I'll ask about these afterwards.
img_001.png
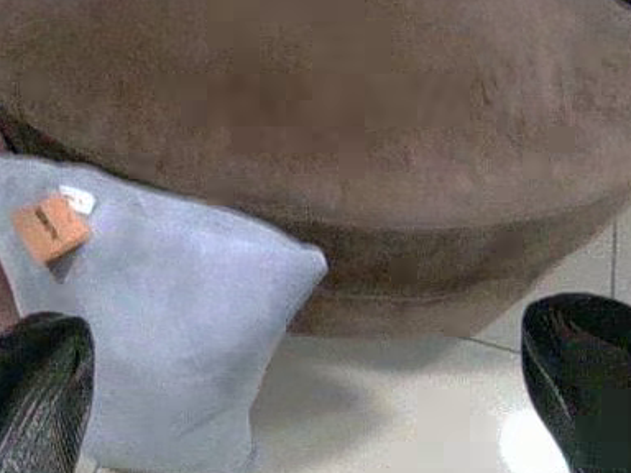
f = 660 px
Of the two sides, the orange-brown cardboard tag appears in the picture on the left.
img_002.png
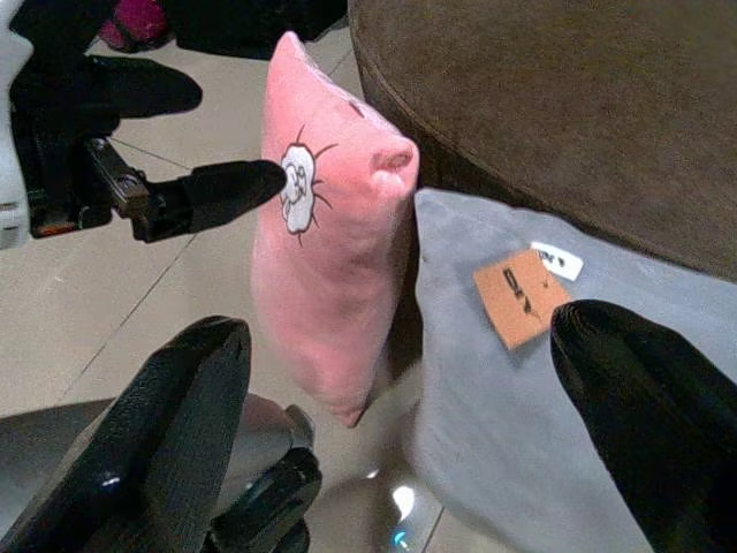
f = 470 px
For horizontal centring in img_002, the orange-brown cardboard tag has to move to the left.
